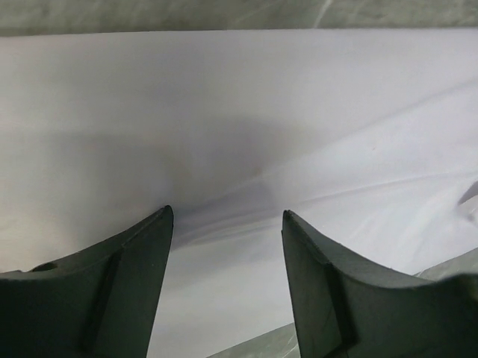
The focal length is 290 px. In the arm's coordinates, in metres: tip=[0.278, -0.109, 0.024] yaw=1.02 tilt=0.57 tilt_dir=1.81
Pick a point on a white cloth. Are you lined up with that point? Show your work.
White cloth: pixel (346, 128)
Where the gripper would land: (215, 200)
Error right in the picture ≈ 0.083 m
Error up in the picture ≈ 0.032 m
Picture right, in the arm's axes = (cos(yaw), sin(yaw)) = (cos(1.02), sin(1.02)) = (0.523, 0.852)
Picture up, in the arm's axes = (-sin(yaw), cos(yaw)) = (-0.852, 0.523)
Move = error right × picture right + error up × picture up = 0.083 × (0.523, 0.852) + 0.032 × (-0.852, 0.523) = (0.016, 0.087) m
Target = tip + move = (0.278, -0.109) + (0.016, 0.087) = (0.294, -0.022) m
Distance to move = √(0.016² + 0.087²) = 0.088 m
Lined up (within 0.02 m)? 0.088 ≥ 0.02, so no
